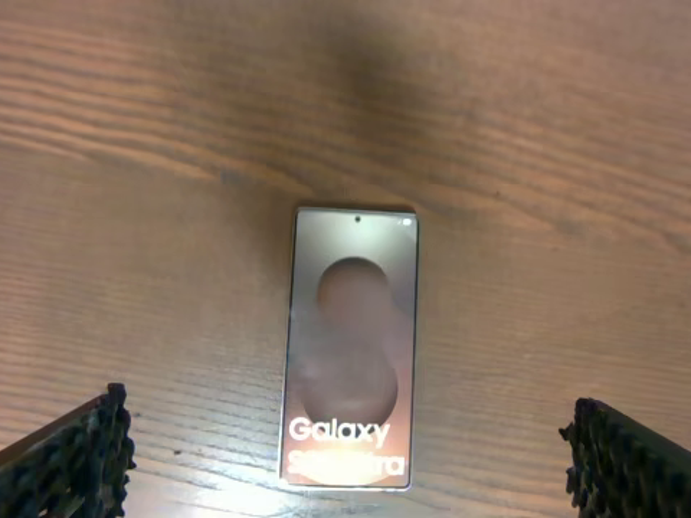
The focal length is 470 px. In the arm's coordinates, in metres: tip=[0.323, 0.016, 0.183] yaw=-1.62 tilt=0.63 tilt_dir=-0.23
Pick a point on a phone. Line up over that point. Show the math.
Phone: at (351, 346)
Where the gripper would land: (319, 366)
Offset right in the image ≈ 0.019 m
Offset up in the image ≈ 0.012 m
Image right, in the arm's axes = (cos(yaw), sin(yaw)) = (cos(-1.62), sin(-1.62)) = (-0.049, -0.999)
Image up, in the arm's axes = (-sin(yaw), cos(yaw)) = (0.999, -0.049)
Move = offset right × image right + offset up × image up = 0.019 × (-0.049, -0.999) + 0.012 × (0.999, -0.049) = (0.011, -0.020) m
Goal = tip + move = (0.323, 0.016) + (0.011, -0.020) = (0.334, -0.004) m
Length of the move = √(0.011² + (-0.020)²) = 0.023 m
Lined up already (within 0.02 m)? 0.023 ≥ 0.02, so no
